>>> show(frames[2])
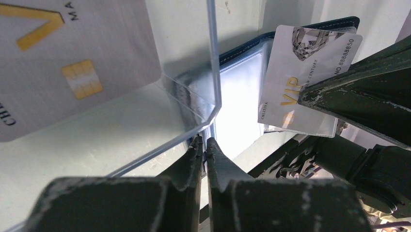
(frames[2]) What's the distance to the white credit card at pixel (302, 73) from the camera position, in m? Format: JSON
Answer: {"value_m": 0.155}
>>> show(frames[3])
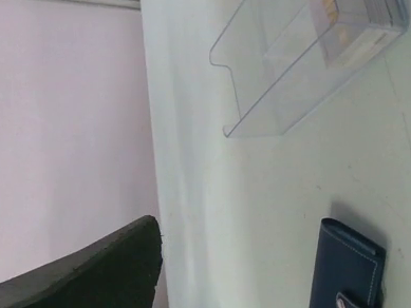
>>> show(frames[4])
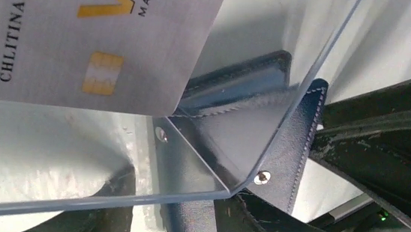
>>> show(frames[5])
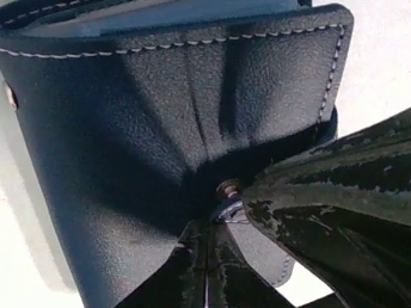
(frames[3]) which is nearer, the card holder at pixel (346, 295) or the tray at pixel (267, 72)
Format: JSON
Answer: {"value": "card holder"}
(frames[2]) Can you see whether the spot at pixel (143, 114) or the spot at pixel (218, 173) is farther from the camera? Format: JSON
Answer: {"value": "spot at pixel (143, 114)"}
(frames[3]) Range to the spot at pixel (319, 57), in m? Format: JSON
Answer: {"value_m": 0.392}
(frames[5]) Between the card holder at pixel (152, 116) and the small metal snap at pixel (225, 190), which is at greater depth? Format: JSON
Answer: {"value": "small metal snap"}
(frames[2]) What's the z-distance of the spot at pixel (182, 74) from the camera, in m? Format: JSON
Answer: {"value_m": 0.125}
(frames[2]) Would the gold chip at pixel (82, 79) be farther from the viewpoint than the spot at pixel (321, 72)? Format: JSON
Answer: {"value": false}
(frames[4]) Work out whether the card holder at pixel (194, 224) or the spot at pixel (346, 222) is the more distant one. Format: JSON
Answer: {"value": "spot at pixel (346, 222)"}
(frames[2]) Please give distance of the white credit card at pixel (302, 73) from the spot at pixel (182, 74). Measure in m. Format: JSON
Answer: {"value_m": 0.091}
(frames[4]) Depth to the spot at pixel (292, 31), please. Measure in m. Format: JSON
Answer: {"value_m": 0.155}
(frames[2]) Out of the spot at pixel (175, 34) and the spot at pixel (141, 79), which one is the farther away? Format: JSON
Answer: {"value": "spot at pixel (175, 34)"}
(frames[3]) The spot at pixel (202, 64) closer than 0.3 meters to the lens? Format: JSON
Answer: {"value": false}
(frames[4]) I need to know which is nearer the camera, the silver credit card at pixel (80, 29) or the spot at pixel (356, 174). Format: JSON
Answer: {"value": "silver credit card at pixel (80, 29)"}
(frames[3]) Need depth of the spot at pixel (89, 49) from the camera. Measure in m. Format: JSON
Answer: {"value_m": 0.989}
